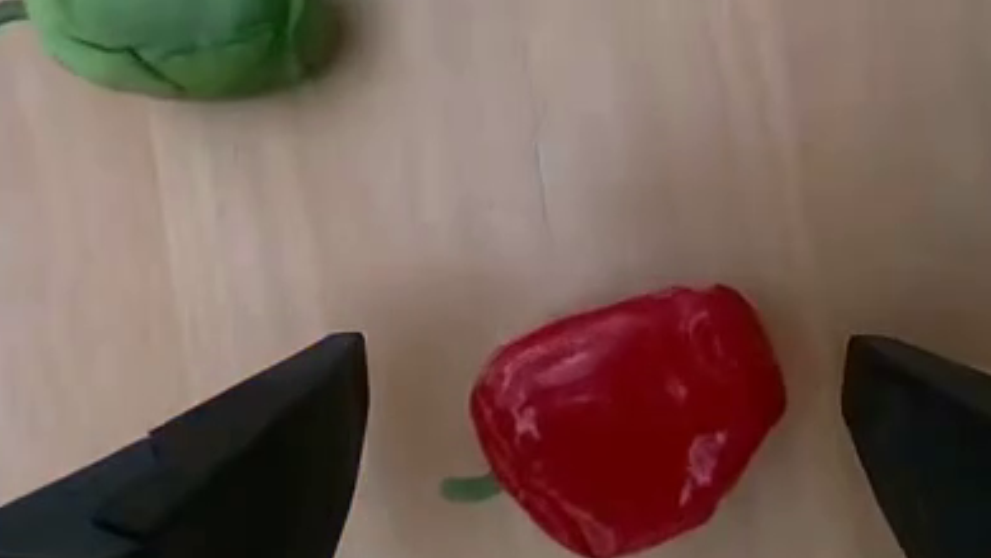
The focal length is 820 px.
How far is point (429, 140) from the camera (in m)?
0.117
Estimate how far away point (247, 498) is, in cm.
7.2
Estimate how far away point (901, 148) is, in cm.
10.7
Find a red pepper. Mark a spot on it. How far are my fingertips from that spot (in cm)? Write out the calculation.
Where the fingertips would meet: pixel (612, 386), depth ≈ 11.0 cm
Red pepper: pixel (624, 419), depth ≈ 9.4 cm
Ahead = object depth - fingertip depth = 9.4 - 11.0 = -1.6 cm
Right of the fingertips ≈ 0.0 cm
Down from the fingertips ≈ 0.1 cm
Total distance = √(ahead² + right² + down²) = √((-1.6)² + 0.0² + 0.1²) = 1.6 cm
